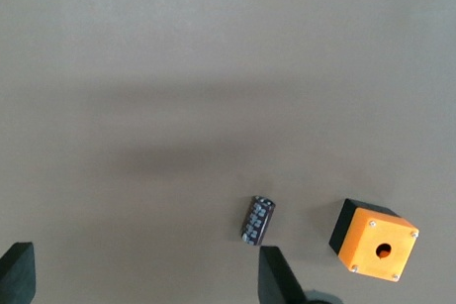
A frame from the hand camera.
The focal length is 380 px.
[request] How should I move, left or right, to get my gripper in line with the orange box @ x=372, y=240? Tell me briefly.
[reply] Measured against the claw, the orange box lies right.
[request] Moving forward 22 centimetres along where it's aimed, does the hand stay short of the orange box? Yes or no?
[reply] Yes.
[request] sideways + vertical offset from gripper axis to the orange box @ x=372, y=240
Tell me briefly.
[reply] Shift 26.8 centimetres right and 13.8 centimetres down.
